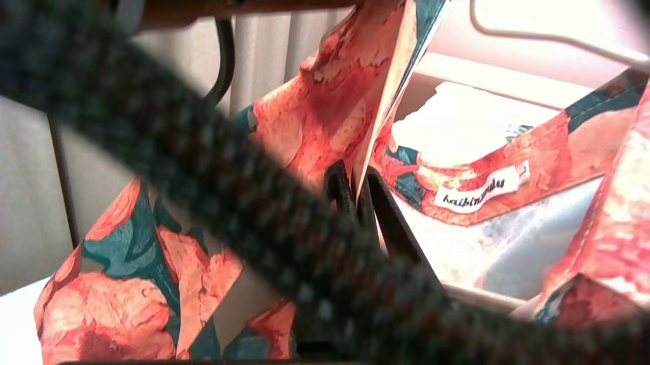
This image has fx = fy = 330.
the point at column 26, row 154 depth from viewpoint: 85 centimetres
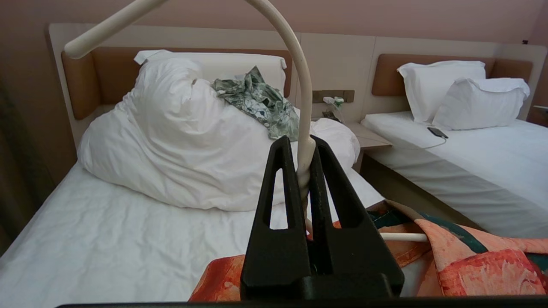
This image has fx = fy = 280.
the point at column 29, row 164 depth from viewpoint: 131 centimetres
